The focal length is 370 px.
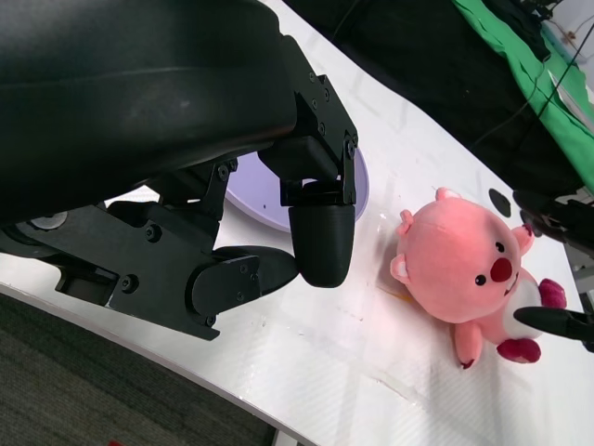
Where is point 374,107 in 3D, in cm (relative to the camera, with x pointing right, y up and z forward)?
(10.7, 17.2, 54.5)

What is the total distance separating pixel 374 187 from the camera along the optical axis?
44.4 centimetres

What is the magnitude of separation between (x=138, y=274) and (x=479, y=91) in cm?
99.9

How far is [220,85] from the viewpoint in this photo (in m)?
0.071

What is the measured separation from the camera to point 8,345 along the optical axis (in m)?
0.718

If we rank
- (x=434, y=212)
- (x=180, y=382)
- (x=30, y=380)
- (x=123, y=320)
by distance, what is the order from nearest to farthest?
(x=123, y=320) → (x=434, y=212) → (x=30, y=380) → (x=180, y=382)

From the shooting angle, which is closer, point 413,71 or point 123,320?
point 123,320

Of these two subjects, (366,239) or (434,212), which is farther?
(366,239)

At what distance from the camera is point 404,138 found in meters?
0.550

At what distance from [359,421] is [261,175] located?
221mm

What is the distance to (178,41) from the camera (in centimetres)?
6.5

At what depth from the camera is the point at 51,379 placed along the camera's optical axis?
0.728 m

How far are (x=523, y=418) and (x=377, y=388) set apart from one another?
0.210 metres

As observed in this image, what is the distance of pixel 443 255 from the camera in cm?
31.3

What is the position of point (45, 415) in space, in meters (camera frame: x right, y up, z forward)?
(-0.492, -0.370, 0.699)

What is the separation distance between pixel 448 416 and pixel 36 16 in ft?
1.276

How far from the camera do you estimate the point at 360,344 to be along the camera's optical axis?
31.7 cm

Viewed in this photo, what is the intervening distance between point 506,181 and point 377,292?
2.752 feet

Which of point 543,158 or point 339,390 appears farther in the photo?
point 543,158

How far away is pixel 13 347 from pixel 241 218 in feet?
2.327

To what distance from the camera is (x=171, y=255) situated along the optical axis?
0.094m

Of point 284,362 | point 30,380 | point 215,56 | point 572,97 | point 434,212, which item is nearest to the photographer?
point 215,56

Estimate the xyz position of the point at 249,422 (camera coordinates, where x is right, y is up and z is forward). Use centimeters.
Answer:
(-12.9, -48.8, 89.6)
